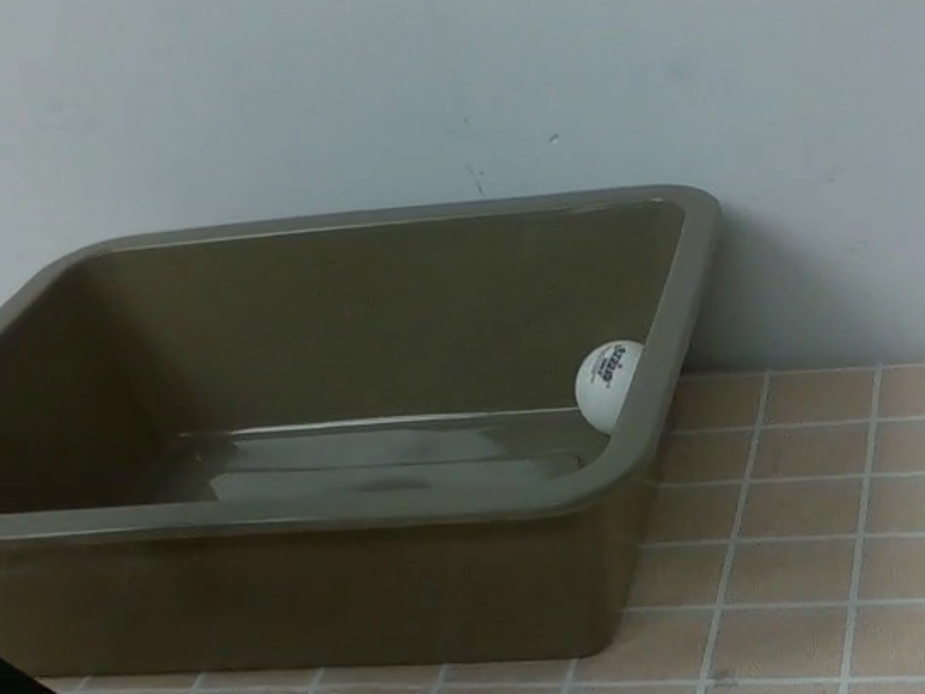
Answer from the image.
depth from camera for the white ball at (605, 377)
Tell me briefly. Around 62.7 centimetres.
